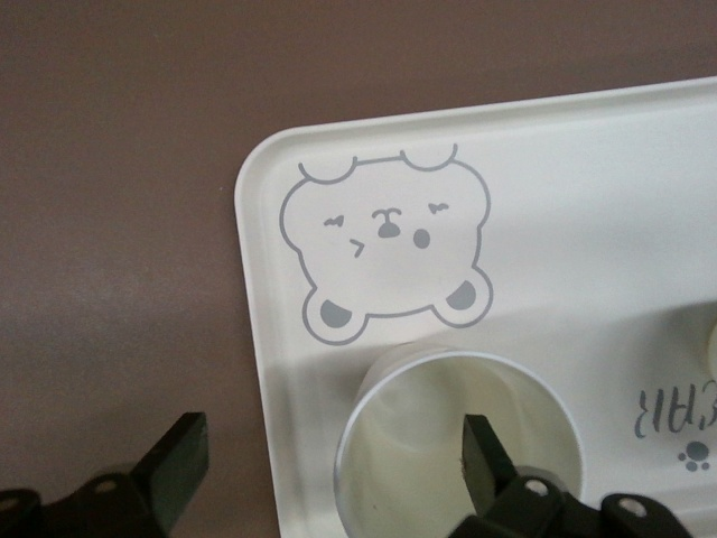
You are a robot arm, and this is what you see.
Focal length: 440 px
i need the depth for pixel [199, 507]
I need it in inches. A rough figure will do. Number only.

8

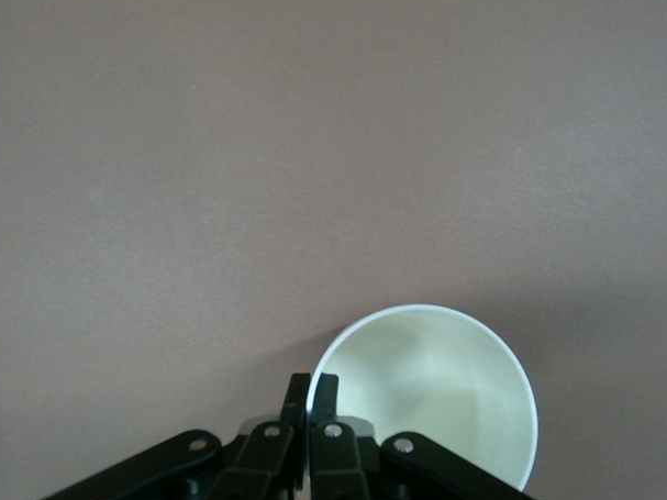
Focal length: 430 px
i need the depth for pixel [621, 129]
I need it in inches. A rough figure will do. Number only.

9

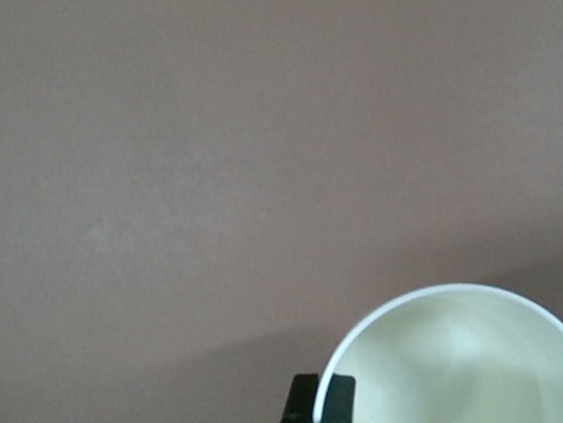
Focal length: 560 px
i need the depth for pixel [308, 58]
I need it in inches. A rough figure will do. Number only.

12

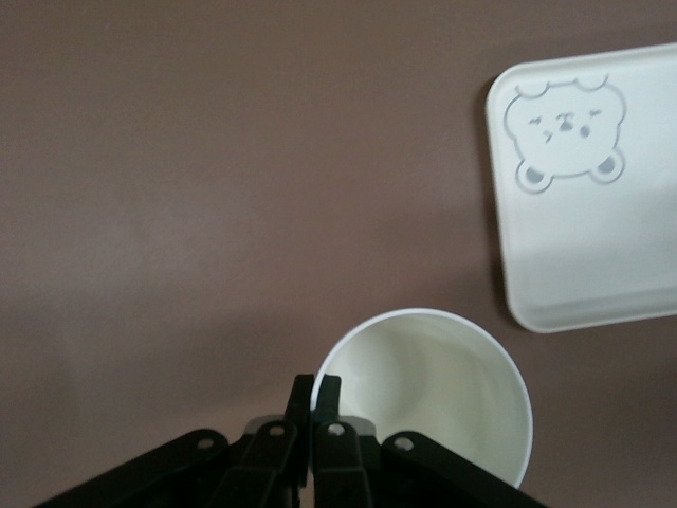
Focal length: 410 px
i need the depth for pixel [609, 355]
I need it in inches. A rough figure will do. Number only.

14

